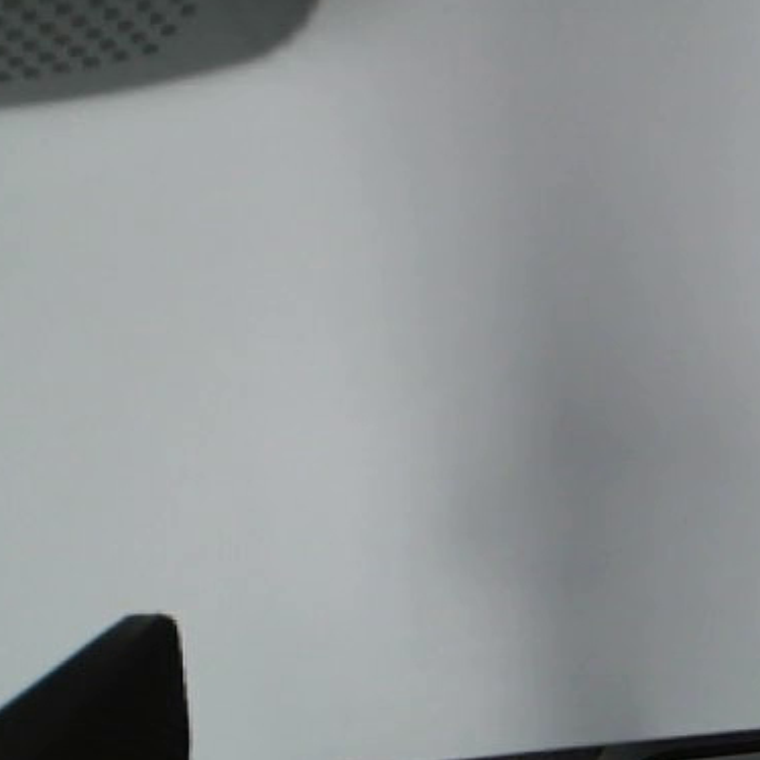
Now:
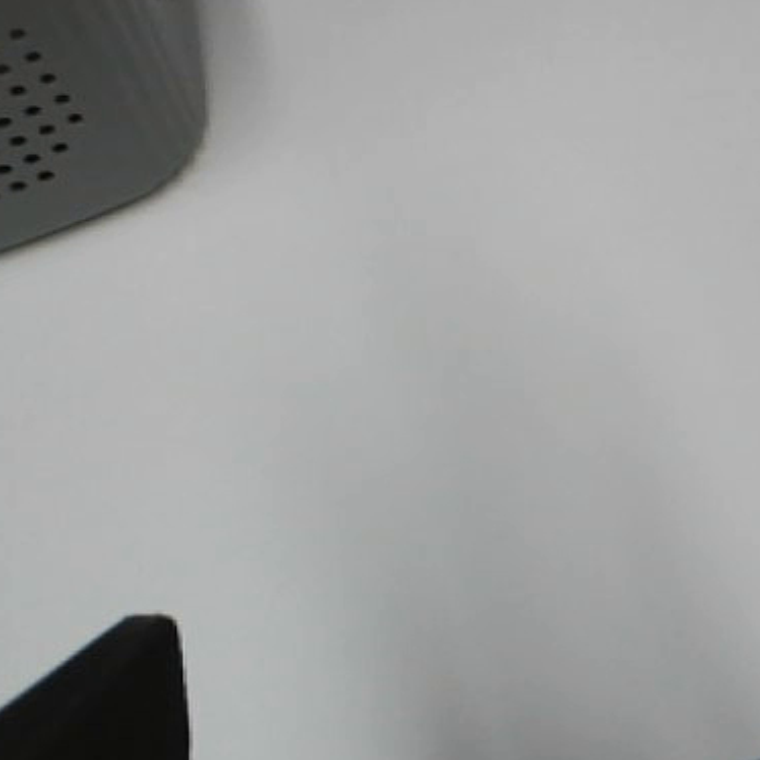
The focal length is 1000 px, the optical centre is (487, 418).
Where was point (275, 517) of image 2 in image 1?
[338, 443]
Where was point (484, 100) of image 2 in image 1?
[622, 15]
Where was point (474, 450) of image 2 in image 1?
[534, 418]
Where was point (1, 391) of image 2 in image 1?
[88, 257]
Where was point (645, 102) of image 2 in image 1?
out of view
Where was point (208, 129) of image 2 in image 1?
out of view
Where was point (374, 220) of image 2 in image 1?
[479, 143]
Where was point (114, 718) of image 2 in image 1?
on the gripper
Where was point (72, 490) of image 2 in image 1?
[153, 376]
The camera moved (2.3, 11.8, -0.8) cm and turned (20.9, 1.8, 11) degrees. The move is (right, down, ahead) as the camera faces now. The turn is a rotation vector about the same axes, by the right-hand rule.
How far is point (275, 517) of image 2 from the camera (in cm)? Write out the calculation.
Same point in image 1: (338, 443)
Lens distortion: small
With the camera's turn undone = (338, 443) rotated by (-20.9, -1.8, -11) degrees = (337, 863)
Parallax in y = 863 - 517 = 346 px
Pixels from centre = 863 - 418 = 445 px
Depth = (focal length * move down - pixels from centre * move ahead) / parallax = (1000 * 11.8 - 445 * (-0.8)) / 346 = (11800 - (-356)) / 346 = 12156 / 346 = 35.1 cm
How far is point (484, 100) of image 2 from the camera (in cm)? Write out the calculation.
Same point in image 1: (622, 15)
Lens distortion: small
With the camera's turn undone = (622, 15) rotated by (-20.9, -1.8, -11) degrees = (541, 385)
Parallax in y = 385 - 100 = 285 px
Pixels from centre = 385 - 418 = -33 px
Depth = (focal length * move down - pixels from centre * move ahead) / parallax = (1000 * 11.8 - (-33) * (-0.8)) / 285 = (11800 - 26.4) / 285 = 11773.6 / 285 = 41.3 cm
